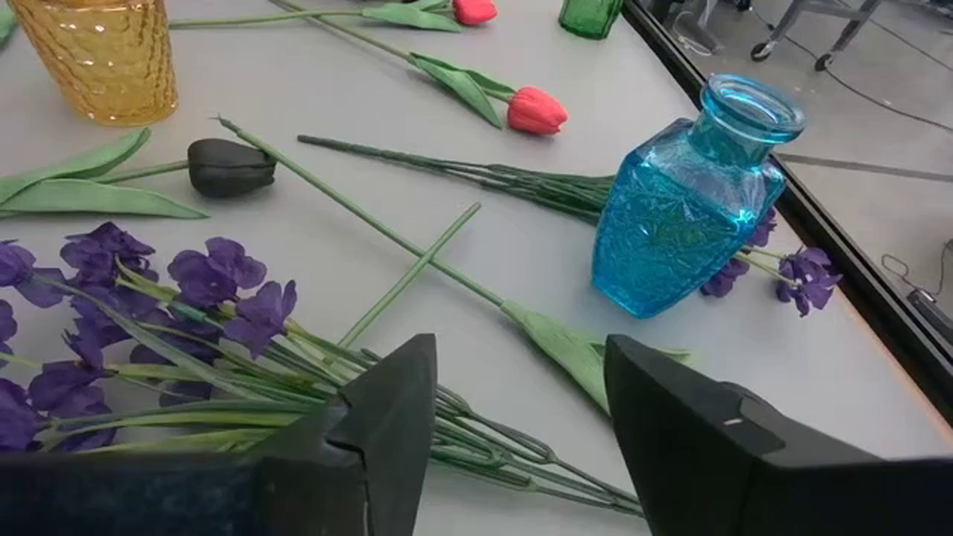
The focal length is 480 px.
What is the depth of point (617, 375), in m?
0.098
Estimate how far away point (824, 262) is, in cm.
28.9
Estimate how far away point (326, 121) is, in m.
0.344
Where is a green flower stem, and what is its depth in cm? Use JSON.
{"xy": [425, 259], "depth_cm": 26.1}
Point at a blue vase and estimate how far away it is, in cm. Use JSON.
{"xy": [700, 183], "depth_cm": 21.2}
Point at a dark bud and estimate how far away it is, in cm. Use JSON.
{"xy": [230, 168], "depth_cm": 25.9}
